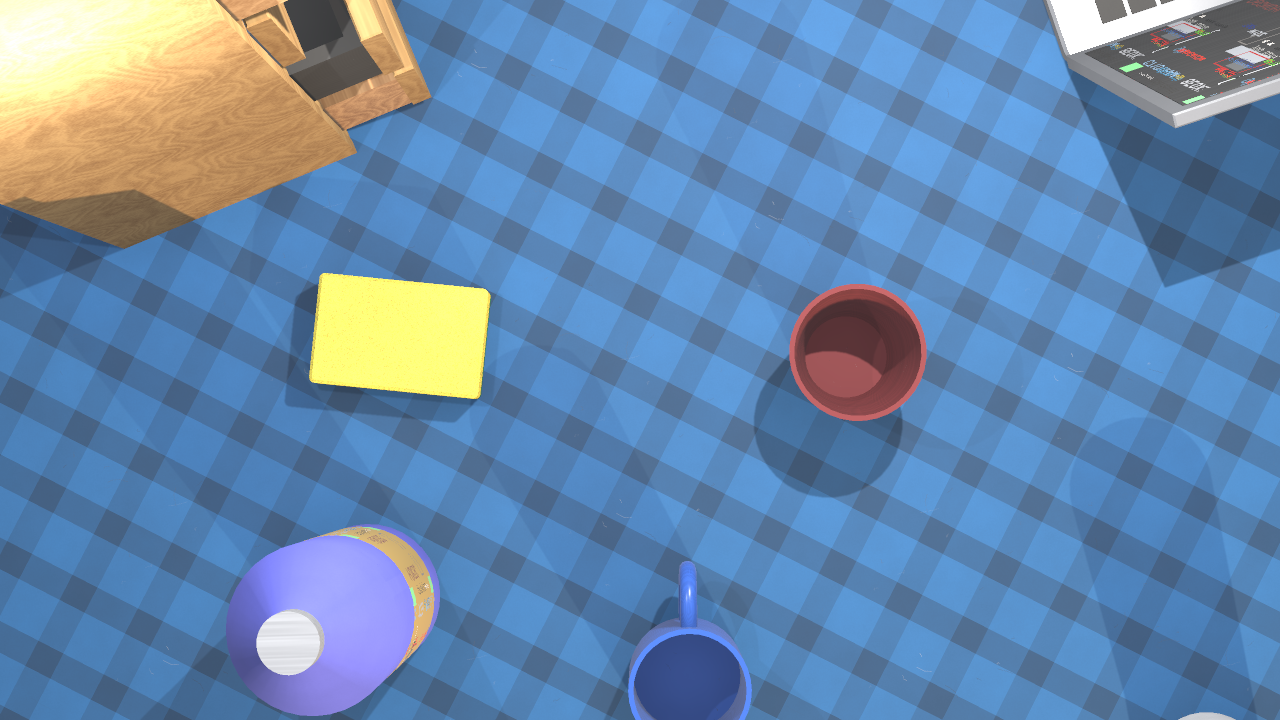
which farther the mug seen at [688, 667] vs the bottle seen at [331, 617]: the mug
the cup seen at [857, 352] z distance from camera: 137 cm
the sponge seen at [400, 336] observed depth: 134 cm
